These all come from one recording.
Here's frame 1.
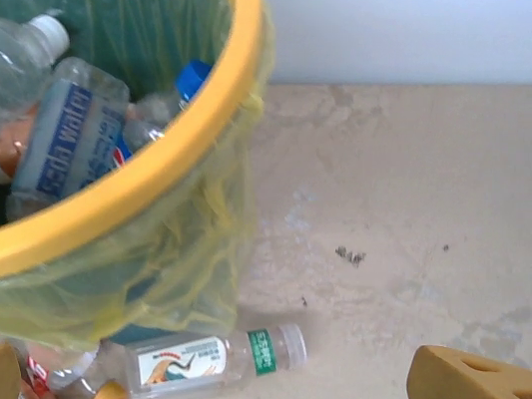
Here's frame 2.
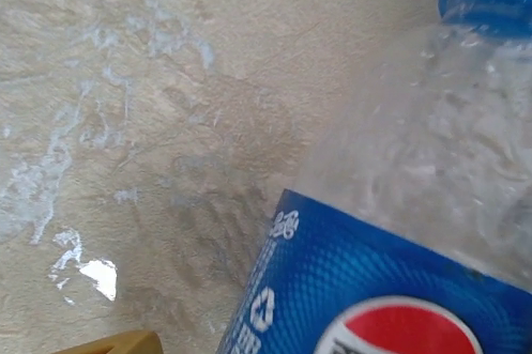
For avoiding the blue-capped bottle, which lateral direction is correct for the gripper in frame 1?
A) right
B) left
A) right
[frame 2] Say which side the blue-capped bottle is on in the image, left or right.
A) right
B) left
A) right
